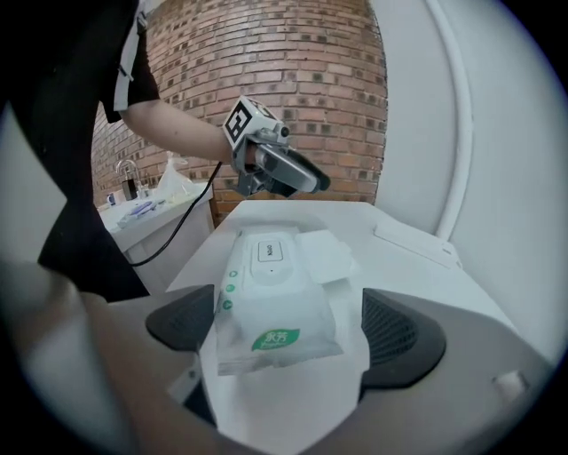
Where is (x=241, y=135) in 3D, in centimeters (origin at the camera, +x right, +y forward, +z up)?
(-6.6, 16.6, 12.7)

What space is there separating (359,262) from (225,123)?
1.126ft

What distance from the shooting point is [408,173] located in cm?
38.4

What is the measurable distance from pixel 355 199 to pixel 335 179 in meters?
0.148

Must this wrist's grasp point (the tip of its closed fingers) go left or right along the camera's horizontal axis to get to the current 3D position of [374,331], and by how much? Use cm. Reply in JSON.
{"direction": "right", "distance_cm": 5.3}

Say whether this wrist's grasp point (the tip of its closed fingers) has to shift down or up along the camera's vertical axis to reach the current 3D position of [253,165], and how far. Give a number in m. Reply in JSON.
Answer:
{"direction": "up", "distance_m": 0.147}

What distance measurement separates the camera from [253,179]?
0.220m

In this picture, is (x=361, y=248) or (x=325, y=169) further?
(x=325, y=169)

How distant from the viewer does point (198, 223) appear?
1.783ft

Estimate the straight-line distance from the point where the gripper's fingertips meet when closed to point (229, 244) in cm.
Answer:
20.4

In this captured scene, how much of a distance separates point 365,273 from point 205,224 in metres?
0.672

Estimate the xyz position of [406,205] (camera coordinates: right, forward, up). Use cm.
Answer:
(45.2, 41.0, 6.9)

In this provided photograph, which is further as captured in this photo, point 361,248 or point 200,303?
point 361,248

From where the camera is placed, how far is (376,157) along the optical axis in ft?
1.751

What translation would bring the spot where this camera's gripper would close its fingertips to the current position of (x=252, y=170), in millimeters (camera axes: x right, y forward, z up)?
(-51, 102, 142)

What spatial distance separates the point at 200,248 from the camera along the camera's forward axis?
9.76 inches

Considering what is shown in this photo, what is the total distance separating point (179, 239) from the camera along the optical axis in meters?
0.427

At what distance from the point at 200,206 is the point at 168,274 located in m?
0.314

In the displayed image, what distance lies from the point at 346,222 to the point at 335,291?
0.865 feet

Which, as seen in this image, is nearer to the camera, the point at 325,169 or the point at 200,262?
the point at 200,262

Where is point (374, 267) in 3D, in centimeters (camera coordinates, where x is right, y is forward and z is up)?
(16.2, 21.6, -8.2)

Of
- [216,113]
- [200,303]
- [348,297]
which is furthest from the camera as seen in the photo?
[216,113]

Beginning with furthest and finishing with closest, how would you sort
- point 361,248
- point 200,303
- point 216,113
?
point 216,113 > point 361,248 > point 200,303

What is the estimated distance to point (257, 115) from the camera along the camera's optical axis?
0.498 feet

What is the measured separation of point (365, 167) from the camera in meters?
0.559

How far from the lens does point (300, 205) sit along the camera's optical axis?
1.730 feet

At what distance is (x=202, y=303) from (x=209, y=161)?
700mm
